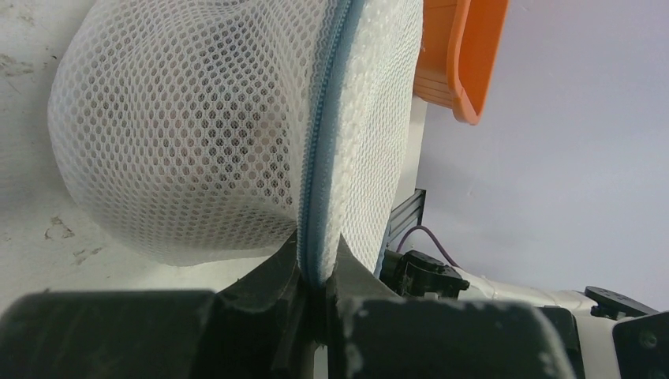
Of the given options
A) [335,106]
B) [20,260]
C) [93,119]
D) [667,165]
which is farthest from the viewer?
[667,165]

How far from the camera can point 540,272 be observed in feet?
2.261

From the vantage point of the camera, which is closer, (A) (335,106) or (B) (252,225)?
(A) (335,106)

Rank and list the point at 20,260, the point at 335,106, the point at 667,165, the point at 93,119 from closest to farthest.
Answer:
the point at 335,106, the point at 93,119, the point at 20,260, the point at 667,165

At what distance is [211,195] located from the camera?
0.131m

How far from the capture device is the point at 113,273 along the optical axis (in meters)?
0.204

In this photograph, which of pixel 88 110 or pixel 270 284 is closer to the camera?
pixel 270 284

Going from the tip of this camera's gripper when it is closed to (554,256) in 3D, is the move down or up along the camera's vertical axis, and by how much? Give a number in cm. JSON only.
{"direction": "down", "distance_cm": 10.7}

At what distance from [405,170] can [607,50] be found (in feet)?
1.247

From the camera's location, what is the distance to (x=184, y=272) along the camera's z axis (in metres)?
0.250

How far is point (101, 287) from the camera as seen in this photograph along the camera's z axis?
0.200 metres

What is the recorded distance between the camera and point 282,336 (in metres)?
0.061

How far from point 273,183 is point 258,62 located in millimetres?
43

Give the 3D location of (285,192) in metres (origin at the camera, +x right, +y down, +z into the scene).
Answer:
(-0.017, -0.001, 0.122)

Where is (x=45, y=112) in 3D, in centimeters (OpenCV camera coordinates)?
(-13.5, -3.8, 15.8)

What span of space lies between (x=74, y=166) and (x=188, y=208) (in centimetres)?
5.4

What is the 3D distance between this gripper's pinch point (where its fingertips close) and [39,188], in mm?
139

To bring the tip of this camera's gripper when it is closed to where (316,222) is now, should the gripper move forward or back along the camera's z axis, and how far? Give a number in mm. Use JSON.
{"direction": "back", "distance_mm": 60}

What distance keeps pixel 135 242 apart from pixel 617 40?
72.9 centimetres

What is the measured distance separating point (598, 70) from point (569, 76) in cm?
4.0

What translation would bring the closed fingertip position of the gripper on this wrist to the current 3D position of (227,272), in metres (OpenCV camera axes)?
(-0.084, 0.050, 0.141)

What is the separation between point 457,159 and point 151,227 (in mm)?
680

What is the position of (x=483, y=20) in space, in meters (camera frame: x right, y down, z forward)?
(0.264, -0.304, 0.592)

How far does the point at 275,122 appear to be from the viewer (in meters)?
0.118

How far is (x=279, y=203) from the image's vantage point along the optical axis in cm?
12.5

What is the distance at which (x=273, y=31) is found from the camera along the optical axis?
4.62 inches

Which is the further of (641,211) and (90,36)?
(641,211)
